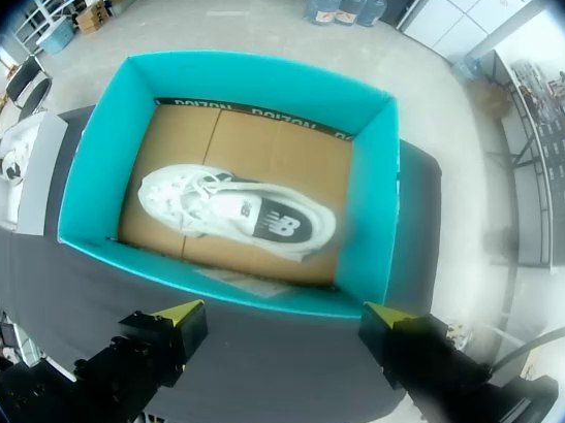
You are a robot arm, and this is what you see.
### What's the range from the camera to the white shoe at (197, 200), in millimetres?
256

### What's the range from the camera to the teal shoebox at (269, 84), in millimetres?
266

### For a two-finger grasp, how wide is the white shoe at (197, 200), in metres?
0.071

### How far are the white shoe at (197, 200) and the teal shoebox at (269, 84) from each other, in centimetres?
19.3

